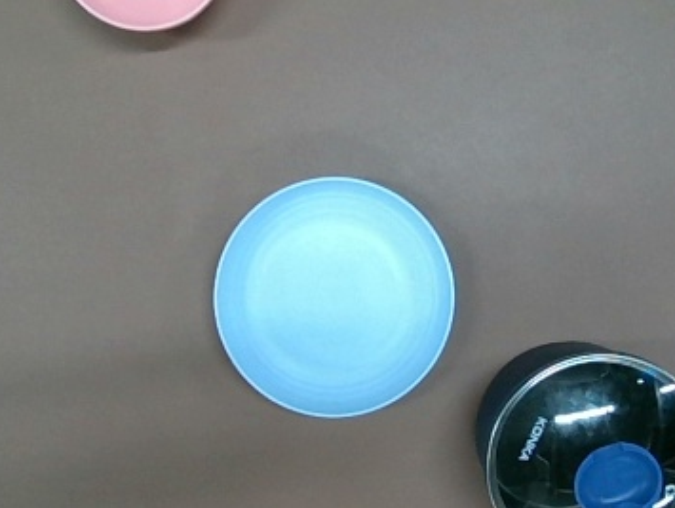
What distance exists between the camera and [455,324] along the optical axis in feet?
2.079

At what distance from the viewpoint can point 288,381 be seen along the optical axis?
62.4cm

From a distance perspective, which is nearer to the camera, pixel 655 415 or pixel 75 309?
pixel 655 415

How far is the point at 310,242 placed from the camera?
2.071 ft

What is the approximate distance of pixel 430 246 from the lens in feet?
2.042

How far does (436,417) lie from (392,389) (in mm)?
50

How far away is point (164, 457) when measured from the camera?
64.0 centimetres

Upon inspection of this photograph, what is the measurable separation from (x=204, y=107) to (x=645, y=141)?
1.211 feet

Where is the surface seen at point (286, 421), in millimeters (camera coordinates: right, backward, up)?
(-45, -637, -148)

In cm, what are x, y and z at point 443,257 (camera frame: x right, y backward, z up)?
(8.9, -61.6, -0.4)

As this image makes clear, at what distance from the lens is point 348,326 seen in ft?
2.083

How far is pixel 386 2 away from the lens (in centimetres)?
62.4

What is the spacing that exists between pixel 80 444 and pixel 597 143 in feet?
1.691

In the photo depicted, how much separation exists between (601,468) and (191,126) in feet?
1.392

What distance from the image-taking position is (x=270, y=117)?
0.633 meters

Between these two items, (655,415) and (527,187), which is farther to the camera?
(527,187)

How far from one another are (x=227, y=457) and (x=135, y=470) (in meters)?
0.083

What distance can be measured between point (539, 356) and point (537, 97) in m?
0.214

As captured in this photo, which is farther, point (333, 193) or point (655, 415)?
point (333, 193)

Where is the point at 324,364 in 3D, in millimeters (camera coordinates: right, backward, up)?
(-11, -632, -96)

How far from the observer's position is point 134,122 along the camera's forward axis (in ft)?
2.082
